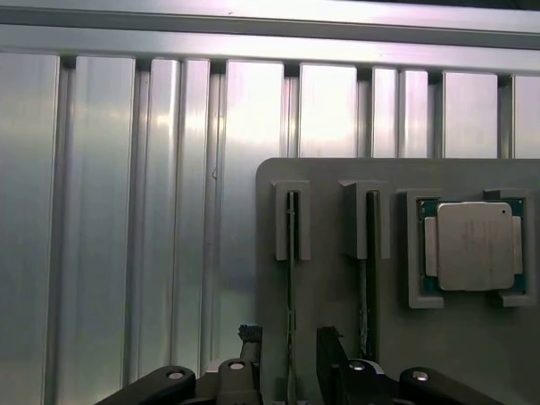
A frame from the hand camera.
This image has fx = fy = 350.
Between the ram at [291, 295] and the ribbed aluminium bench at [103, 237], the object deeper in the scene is the ribbed aluminium bench.
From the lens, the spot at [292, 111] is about nineteen centimetres away.
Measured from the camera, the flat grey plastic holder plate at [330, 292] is eighteen centimetres away.
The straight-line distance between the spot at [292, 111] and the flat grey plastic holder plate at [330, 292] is ten centimetres.
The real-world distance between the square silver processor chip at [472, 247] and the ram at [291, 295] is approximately nine centimetres.
